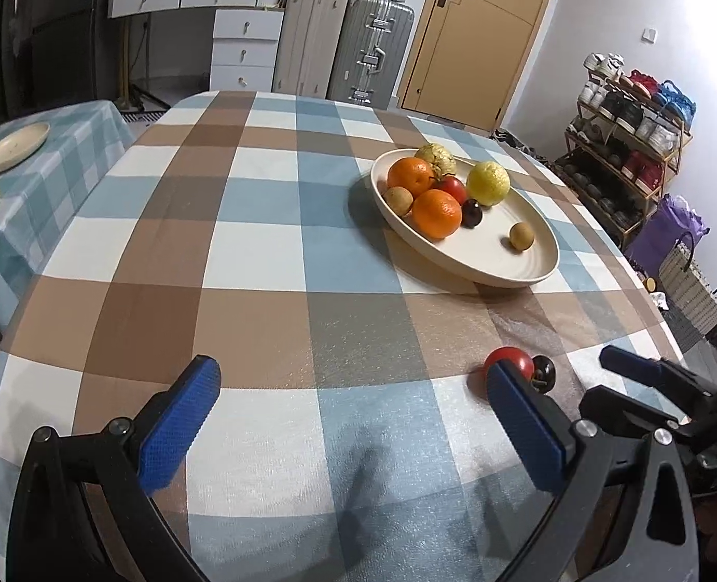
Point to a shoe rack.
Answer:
(634, 142)

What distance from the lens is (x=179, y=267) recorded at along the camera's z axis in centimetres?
18.4

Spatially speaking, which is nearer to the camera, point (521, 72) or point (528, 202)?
point (528, 202)

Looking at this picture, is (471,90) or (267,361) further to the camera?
(471,90)

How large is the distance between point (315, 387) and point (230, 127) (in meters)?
0.324

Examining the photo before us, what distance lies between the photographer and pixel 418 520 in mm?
123

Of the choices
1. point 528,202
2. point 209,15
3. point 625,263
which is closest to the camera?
point 528,202

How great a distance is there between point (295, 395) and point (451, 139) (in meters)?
0.477

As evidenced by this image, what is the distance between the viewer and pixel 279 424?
0.141 meters

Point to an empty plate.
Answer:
(16, 148)

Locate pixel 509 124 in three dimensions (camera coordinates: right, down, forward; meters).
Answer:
(1.288, -1.370, 2.202)

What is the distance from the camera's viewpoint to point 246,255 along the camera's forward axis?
0.205 m

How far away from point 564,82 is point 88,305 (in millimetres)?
2614

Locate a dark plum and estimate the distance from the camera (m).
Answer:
(543, 370), 0.174 m

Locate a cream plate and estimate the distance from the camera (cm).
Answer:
(516, 267), 26.7 cm

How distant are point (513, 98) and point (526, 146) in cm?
43.9

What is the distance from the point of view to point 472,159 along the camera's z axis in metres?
0.434

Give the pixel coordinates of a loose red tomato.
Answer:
(511, 358)

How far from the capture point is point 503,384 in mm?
100

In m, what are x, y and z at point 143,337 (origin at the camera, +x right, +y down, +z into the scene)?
(-0.118, 0.028, 0.147)

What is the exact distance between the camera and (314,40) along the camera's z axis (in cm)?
121.2

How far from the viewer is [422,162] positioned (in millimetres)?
269
